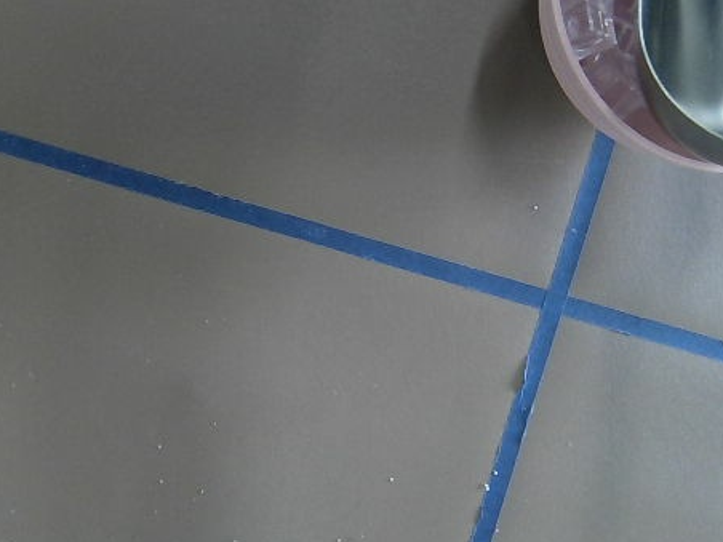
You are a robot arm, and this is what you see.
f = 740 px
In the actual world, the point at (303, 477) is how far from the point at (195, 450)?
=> 0.053 m.
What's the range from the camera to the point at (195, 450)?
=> 0.349 m.
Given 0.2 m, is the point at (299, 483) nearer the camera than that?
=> No.
